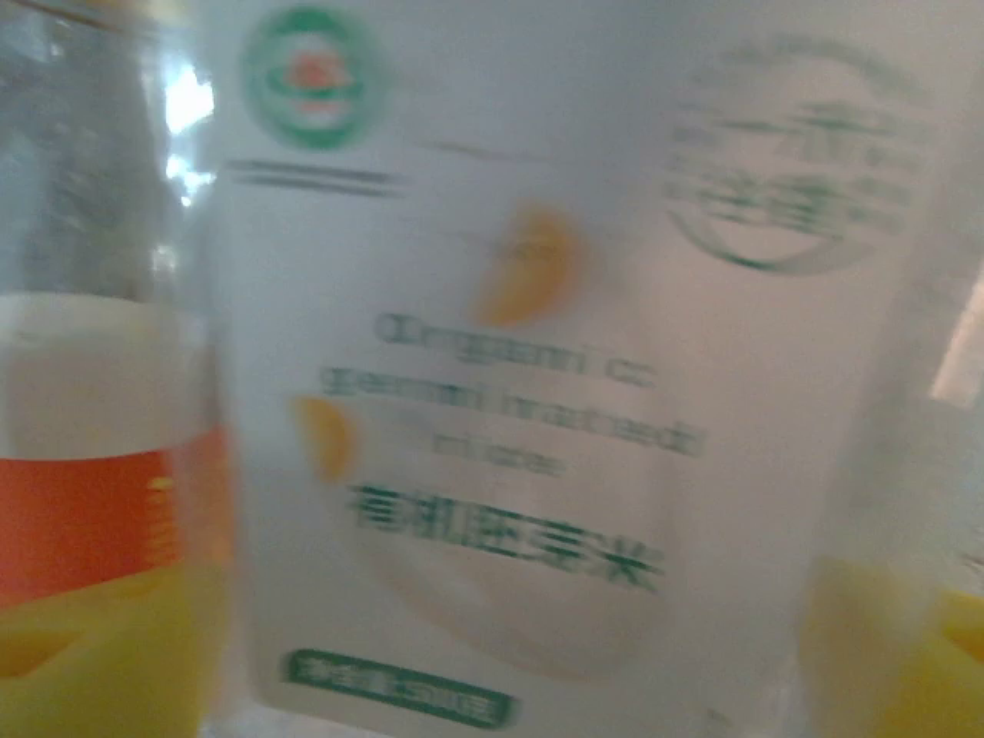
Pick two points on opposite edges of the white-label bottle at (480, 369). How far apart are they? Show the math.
True size ≈ 12.7 cm
Edges: (222, 369), (870, 369)
Size in the image = 870 - 222 = 648 px
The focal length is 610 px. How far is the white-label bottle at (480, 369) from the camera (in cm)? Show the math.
Distance from the camera = focal length · true size / size in the image = 610 · 12.7 / 648 = 12.0 cm
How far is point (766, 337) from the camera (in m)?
0.099
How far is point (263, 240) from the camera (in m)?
0.118
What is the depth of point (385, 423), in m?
0.128
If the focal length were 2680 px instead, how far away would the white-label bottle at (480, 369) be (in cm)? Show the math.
Distance from the camera = focal length · true size / size in the image = 2680 · 12.7 / 648 = 52.5 cm
